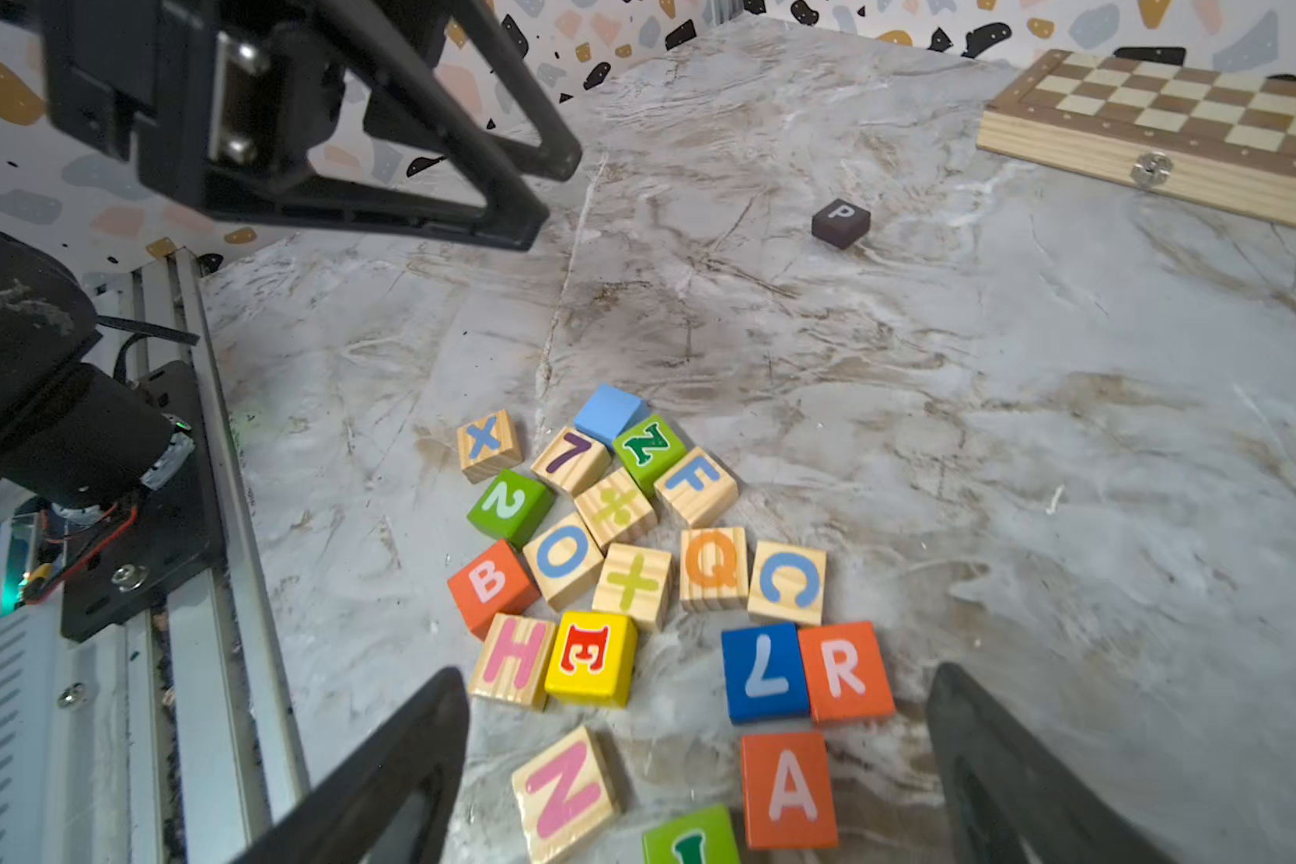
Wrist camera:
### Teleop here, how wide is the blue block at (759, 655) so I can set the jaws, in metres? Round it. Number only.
0.03

